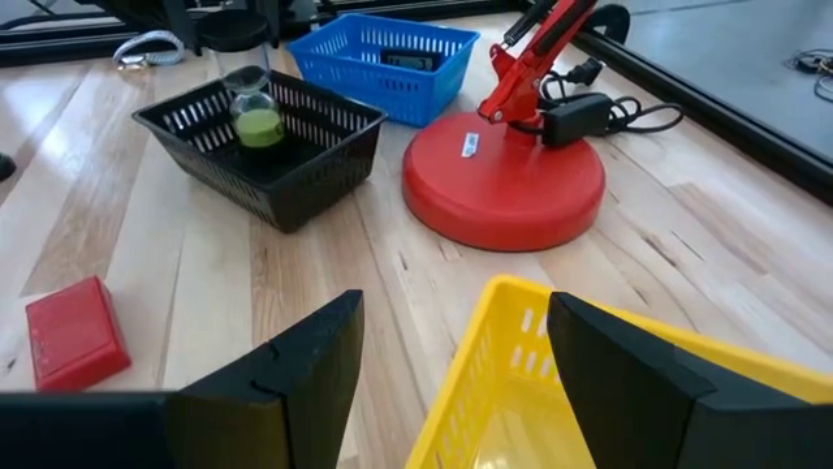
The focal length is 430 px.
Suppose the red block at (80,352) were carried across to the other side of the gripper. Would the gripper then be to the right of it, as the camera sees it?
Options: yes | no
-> no
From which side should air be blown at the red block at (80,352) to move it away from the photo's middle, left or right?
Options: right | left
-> right
